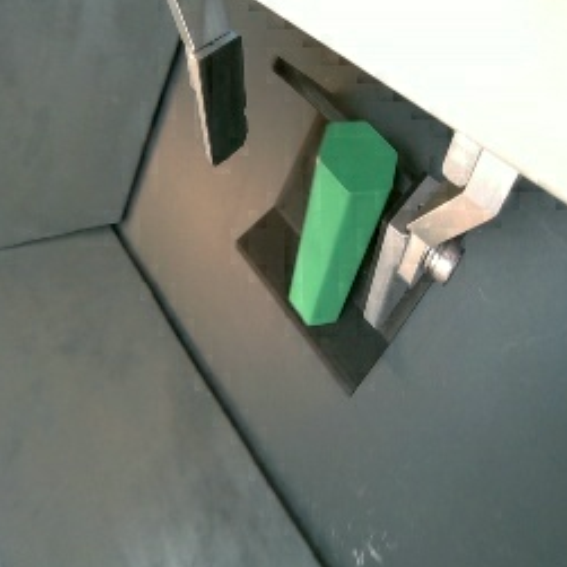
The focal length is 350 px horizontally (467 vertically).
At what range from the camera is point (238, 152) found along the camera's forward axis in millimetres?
305

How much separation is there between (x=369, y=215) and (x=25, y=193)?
0.374m

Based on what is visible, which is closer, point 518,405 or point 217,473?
point 518,405

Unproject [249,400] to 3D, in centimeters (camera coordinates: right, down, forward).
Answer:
(-3.1, 8.1, 32.5)

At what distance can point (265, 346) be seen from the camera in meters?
0.310

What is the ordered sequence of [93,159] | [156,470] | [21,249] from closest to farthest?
[156,470] < [93,159] < [21,249]

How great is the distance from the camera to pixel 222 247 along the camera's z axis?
0.325m

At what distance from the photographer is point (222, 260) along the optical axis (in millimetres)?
326

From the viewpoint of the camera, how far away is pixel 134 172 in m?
0.370

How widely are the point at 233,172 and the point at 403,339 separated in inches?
6.89

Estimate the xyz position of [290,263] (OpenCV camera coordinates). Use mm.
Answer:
(5, -11, 265)

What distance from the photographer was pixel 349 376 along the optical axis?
235 mm

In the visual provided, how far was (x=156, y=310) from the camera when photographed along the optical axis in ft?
1.201

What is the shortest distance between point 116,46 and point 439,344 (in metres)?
0.331

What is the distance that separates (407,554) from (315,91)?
251 mm

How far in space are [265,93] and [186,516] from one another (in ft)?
0.905

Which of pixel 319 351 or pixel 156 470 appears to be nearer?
pixel 319 351

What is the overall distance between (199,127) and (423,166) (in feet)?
0.655

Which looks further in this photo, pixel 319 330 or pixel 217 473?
pixel 217 473

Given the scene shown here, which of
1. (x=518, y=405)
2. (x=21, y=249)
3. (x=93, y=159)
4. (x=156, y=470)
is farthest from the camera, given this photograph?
(x=21, y=249)

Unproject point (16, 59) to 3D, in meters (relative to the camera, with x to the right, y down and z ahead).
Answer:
(-0.243, -0.153, 0.314)

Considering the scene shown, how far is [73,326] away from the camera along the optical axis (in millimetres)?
359

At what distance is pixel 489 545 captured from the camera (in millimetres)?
231
